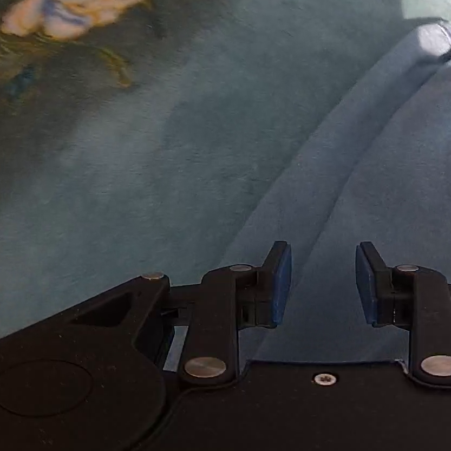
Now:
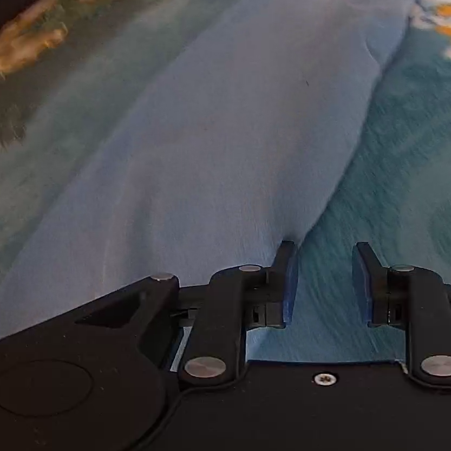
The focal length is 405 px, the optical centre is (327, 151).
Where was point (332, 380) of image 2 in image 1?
on the gripper
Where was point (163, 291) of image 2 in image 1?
on the gripper
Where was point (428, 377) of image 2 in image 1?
on the gripper
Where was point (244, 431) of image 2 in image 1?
on the gripper
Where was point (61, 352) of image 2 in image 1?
on the gripper
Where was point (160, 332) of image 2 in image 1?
on the gripper
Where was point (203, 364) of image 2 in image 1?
on the gripper
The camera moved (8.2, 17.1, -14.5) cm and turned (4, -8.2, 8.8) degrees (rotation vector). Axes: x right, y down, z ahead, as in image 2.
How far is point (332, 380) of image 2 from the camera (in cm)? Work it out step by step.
Match in image 1: it moves with the camera, so can't triangulate
Depth ≈ 5.5 cm
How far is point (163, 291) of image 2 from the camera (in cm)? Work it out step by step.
Match in image 1: it moves with the camera, so can't triangulate
Depth ≈ 7.9 cm
